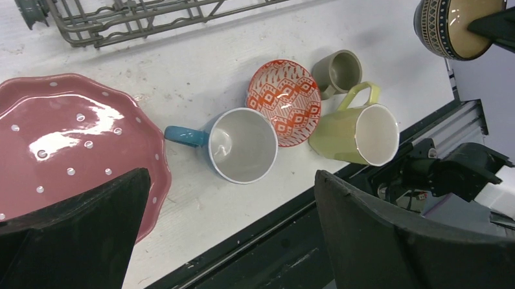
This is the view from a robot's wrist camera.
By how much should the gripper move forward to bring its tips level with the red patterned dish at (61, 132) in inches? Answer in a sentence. The approach depth from the fingertips to the red patterned dish at (61, 132) is about 3.9 inches.
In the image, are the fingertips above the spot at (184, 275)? Yes.
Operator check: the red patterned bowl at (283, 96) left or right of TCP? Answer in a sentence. Relative to the end effector, the red patterned bowl at (283, 96) falls on the right.
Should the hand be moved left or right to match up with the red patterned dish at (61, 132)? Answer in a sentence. The red patterned dish at (61, 132) is positioned to the gripper's left.
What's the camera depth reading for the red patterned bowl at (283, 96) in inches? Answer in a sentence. From the lens, the red patterned bowl at (283, 96) is about 16.8 inches away.
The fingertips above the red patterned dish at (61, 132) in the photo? No.
